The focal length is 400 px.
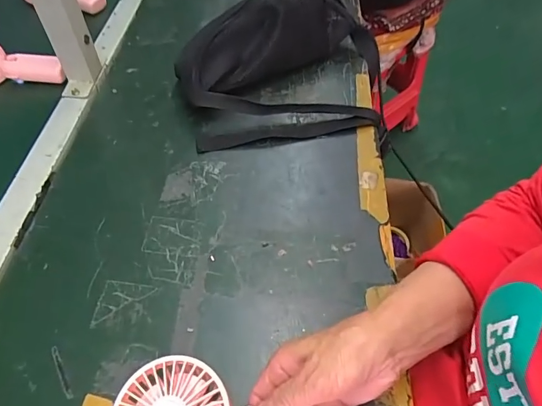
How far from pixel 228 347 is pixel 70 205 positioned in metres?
0.25

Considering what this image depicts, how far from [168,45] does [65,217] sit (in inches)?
13.45

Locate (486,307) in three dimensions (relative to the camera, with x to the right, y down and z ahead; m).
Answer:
(0.144, 0.070, 0.284)

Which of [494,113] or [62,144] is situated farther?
[494,113]

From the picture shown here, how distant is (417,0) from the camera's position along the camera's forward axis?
3.462 feet

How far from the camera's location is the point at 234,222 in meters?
0.43

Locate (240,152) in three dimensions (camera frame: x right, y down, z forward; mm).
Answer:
(-40, -64, 495)

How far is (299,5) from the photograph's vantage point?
1.798 ft

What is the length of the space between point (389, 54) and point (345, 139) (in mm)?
710

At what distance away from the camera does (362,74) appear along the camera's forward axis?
57.4cm

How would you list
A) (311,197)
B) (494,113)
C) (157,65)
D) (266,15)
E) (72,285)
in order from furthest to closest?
1. (494,113)
2. (157,65)
3. (266,15)
4. (311,197)
5. (72,285)

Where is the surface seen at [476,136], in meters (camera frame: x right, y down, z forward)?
(0.717, -0.236, 1.460)

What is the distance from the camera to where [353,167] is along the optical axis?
1.580 ft

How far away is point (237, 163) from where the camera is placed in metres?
0.48

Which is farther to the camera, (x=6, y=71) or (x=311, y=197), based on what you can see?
(x=6, y=71)

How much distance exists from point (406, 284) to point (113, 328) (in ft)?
0.86

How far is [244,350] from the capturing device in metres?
0.36

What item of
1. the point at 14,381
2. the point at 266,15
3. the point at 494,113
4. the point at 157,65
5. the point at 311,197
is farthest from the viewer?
the point at 494,113

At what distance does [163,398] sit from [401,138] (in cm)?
135.3

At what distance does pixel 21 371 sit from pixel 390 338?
31.6 centimetres

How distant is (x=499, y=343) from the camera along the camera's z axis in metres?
0.25

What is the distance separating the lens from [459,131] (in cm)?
149.5

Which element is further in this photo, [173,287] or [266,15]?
[266,15]
